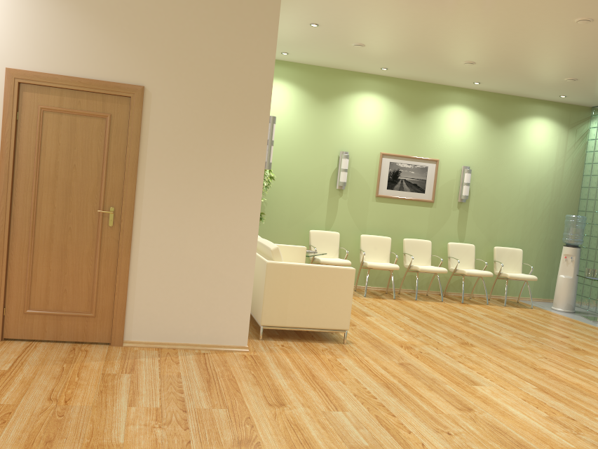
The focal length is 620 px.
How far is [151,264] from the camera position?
16.7 feet

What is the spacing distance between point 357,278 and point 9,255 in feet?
18.7

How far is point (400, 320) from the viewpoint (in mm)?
7506

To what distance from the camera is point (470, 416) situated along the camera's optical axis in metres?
4.25

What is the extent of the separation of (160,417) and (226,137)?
2.42m

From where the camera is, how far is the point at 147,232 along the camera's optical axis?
5.07 metres

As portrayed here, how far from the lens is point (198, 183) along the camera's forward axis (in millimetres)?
5138

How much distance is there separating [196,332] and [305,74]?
537cm

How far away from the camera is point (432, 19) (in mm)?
6616

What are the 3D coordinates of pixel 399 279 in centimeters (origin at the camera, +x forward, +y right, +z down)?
(1003, 163, 89)

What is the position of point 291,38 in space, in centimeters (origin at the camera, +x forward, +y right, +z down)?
(801, -10, -237)

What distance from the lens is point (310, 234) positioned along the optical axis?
9419mm

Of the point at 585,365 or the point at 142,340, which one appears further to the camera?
the point at 585,365

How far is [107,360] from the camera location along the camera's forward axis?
465 centimetres

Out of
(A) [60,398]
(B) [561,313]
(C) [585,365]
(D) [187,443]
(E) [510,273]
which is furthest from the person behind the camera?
(E) [510,273]

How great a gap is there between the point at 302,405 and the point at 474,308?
5634 millimetres

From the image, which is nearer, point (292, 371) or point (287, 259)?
point (292, 371)

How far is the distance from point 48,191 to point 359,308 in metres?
4.45

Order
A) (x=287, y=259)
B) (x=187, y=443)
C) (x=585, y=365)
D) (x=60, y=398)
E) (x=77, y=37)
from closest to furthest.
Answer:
(x=187, y=443) → (x=60, y=398) → (x=77, y=37) → (x=585, y=365) → (x=287, y=259)

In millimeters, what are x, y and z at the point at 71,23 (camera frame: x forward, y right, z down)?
(4836, -1759, -1554)

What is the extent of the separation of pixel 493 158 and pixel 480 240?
4.45ft

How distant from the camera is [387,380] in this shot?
490 centimetres

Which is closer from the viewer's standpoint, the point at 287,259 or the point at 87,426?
the point at 87,426
